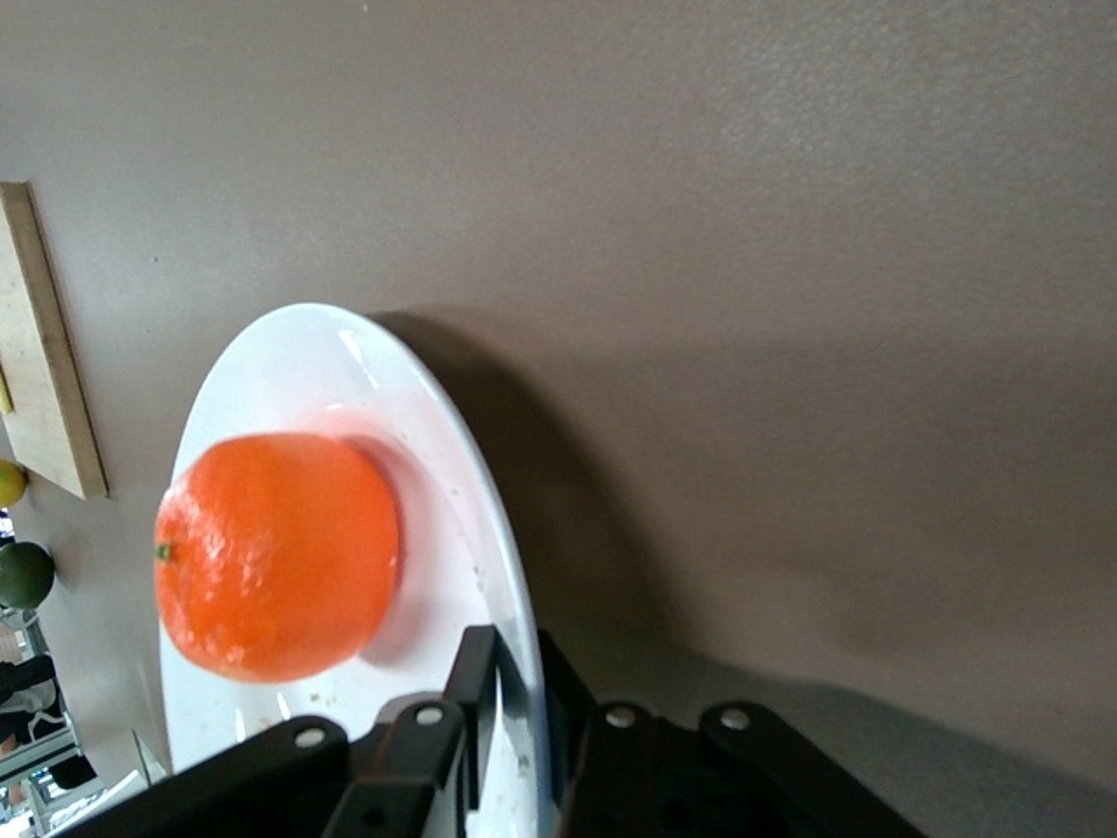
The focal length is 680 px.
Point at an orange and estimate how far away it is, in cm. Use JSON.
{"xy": [276, 531], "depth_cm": 16.9}
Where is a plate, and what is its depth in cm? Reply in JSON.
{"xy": [316, 367], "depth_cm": 19.2}
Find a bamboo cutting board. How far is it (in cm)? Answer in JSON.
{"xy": [47, 426], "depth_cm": 55.8}
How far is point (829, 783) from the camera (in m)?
0.094
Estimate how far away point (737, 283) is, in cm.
12.3
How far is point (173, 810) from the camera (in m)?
0.093
